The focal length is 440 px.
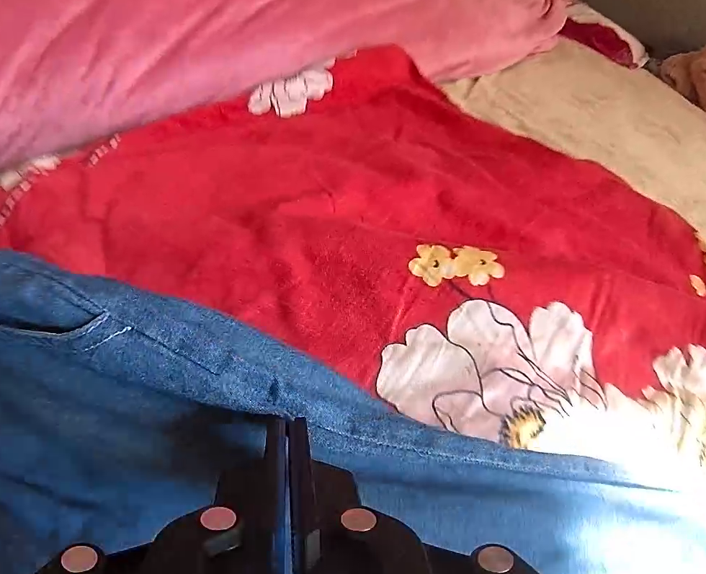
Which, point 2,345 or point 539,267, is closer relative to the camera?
point 2,345

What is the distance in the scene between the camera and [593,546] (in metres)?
0.13

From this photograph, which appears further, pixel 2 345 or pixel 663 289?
pixel 663 289

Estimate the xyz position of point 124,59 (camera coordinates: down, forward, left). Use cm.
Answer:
(-20.7, 31.5, 19.1)

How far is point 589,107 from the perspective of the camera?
611 mm

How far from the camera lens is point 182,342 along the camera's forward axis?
120 millimetres

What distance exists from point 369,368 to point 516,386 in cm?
7.2

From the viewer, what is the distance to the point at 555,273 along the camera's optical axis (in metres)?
0.23

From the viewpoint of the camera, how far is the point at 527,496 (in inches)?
5.56

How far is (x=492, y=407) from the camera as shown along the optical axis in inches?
7.42

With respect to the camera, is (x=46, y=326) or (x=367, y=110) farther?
(x=367, y=110)

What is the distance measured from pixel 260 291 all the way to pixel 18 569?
168mm

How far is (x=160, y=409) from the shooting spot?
0.419 ft

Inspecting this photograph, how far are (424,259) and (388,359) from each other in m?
0.05

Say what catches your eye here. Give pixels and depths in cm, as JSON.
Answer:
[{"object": "red blanket", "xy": [326, 194], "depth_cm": 27.5}, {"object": "pants", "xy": [60, 425], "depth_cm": 12.1}]

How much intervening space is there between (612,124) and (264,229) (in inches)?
24.40

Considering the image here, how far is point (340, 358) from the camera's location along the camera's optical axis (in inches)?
7.92

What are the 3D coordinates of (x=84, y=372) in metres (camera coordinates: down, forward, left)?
(0.027, 0.122, 0.086)
